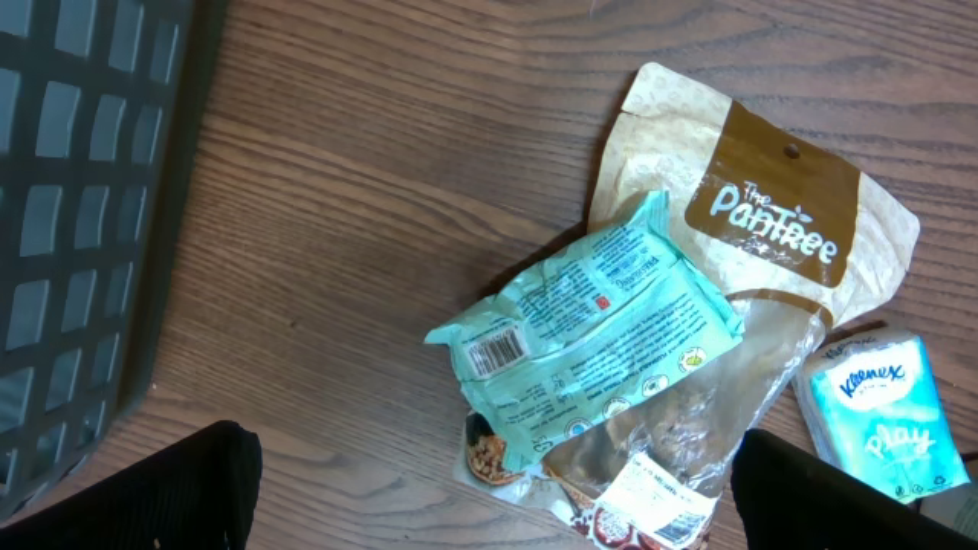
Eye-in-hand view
- Euclidean distance, fingertips → the teal packet at x=608, y=320? Answer in a sentence.
- The gap between the jaw tips and the teal packet at x=608, y=320 is about 13 cm.
- Say the depth of the brown PanTree pouch at x=792, y=229. Answer in a sentence.
- Measured from the camera, the brown PanTree pouch at x=792, y=229 is 21 cm away.
- How far should the hand move laterally to line up with the brown PanTree pouch at x=792, y=229? Answer in a sentence.
- Centering the tool tip on the brown PanTree pouch at x=792, y=229 calls for a sideways translation of 13 cm to the right.
